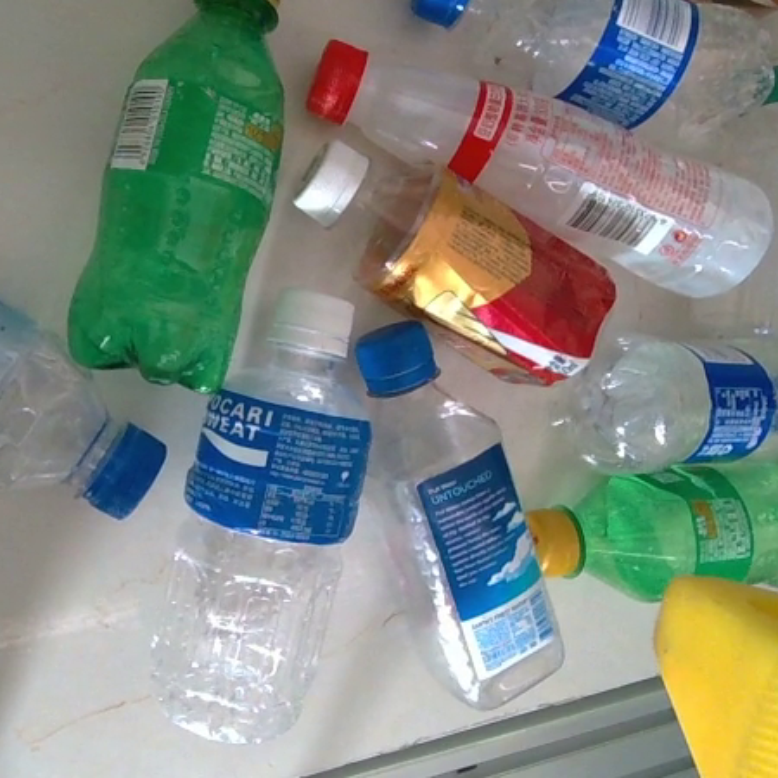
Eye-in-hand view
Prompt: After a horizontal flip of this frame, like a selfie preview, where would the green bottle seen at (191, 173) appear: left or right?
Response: Right

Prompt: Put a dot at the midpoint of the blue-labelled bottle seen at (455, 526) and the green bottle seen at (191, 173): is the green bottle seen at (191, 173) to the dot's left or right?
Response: Left

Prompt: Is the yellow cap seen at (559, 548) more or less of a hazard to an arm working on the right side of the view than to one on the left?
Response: More

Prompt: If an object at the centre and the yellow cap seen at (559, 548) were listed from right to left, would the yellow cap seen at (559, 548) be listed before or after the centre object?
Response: Before

